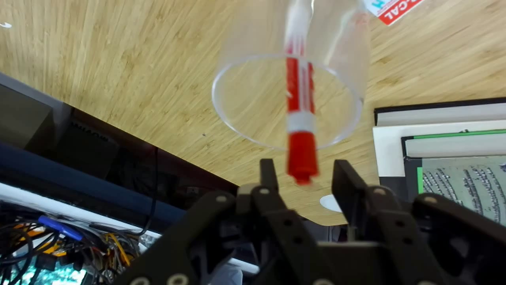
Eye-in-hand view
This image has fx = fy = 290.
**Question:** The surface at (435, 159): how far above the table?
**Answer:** It's 5.8 cm up.

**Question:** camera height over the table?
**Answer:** The camera is at 23.7 cm.

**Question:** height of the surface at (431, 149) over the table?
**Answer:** Its height is 4.7 cm.

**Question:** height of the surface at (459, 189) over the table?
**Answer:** It's 7.9 cm up.

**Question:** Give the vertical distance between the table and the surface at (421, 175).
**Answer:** Its height is 7.0 cm.

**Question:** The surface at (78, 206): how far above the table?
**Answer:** It's 12.2 cm up.

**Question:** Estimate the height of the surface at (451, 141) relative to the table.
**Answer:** Its height is 4.0 cm.

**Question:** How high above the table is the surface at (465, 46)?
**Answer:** It's 0.0 cm up.

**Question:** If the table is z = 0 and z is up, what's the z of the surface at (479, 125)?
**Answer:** Its height is 2.7 cm.

